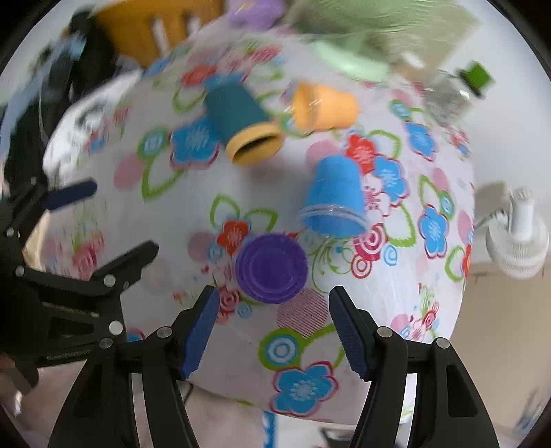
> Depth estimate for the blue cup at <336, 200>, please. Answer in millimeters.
181 millimeters
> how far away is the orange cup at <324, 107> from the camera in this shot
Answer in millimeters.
208 millimeters
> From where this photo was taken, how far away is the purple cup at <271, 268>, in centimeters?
16 centimeters
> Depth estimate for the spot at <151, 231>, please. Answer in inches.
9 inches
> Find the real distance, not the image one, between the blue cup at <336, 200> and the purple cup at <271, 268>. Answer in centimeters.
8 centimeters
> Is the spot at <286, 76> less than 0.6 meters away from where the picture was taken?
yes
